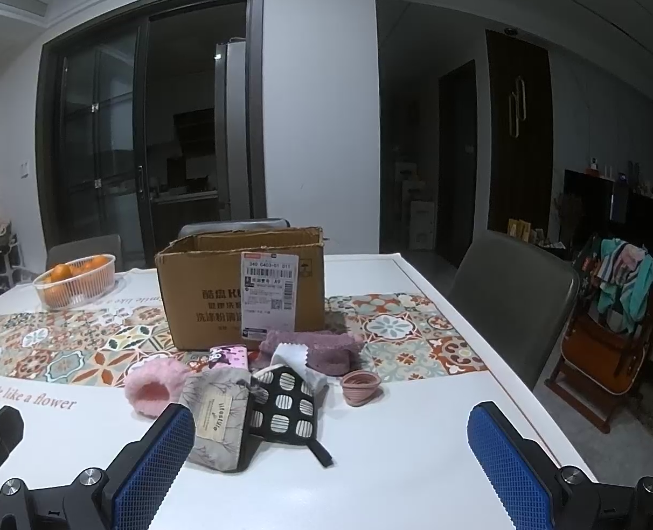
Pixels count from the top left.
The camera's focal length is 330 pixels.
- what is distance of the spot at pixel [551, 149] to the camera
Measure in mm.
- 2315 millimeters
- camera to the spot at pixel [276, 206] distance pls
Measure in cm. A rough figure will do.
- 168 centimeters
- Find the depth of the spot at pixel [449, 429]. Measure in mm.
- 296 millimeters
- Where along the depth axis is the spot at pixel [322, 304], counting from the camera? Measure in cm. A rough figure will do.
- 43 centimeters
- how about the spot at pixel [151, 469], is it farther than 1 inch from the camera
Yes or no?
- yes
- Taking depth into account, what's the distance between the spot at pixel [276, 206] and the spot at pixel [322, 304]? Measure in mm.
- 1322 millimeters
